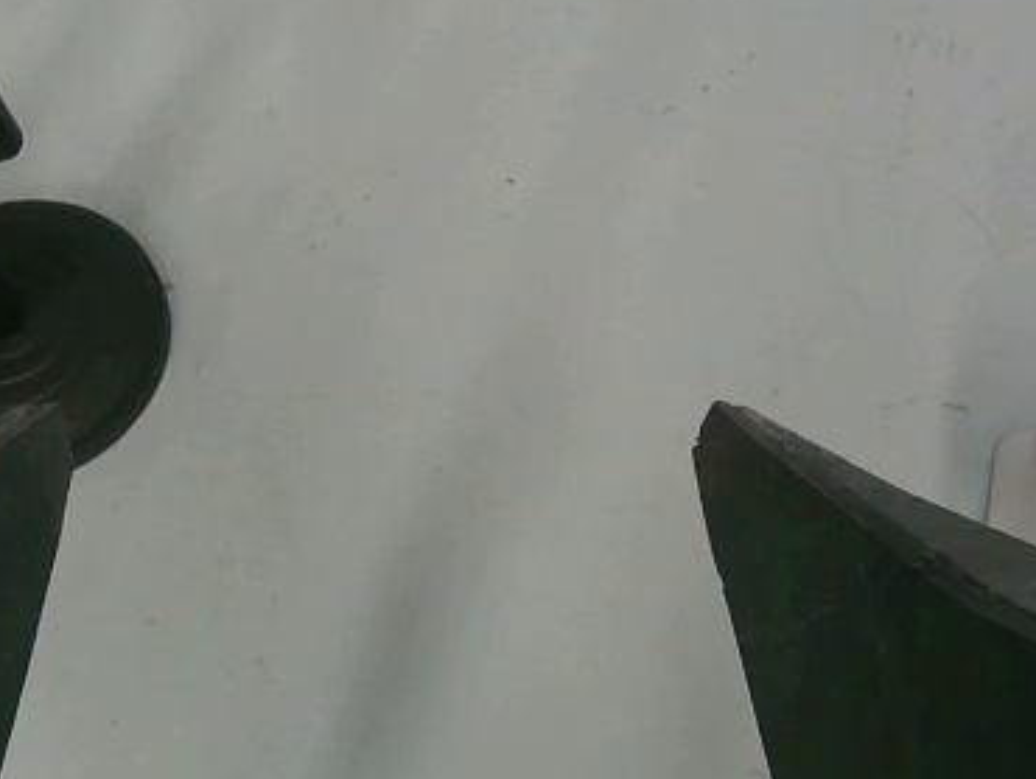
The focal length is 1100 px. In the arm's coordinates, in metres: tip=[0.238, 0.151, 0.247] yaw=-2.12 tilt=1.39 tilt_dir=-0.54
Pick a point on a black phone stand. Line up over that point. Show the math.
Black phone stand: at (23, 301)
Going straight down, the gripper lands at: (429, 698)
Gap right in the image ≈ -0.145 m
Gap up in the image ≈ 0.136 m
Image right, in the arm's axes = (cos(yaw), sin(yaw)) = (cos(-2.12), sin(-2.12)) = (-0.522, -0.853)
Image up, in the arm's axes = (-sin(yaw), cos(yaw)) = (0.853, -0.522)
Move = gap right × image right + gap up × image up = -0.145 × (-0.522, -0.853) + 0.136 × (0.853, -0.522) = (0.192, 0.053) m
Target = tip + move = (0.238, 0.151) + (0.192, 0.053) = (0.430, 0.204) m
Length of the move = √(0.192² + 0.053²) = 0.199 m
Lined up before the move (within 0.02 m)? 0.199 ≥ 0.02, so no
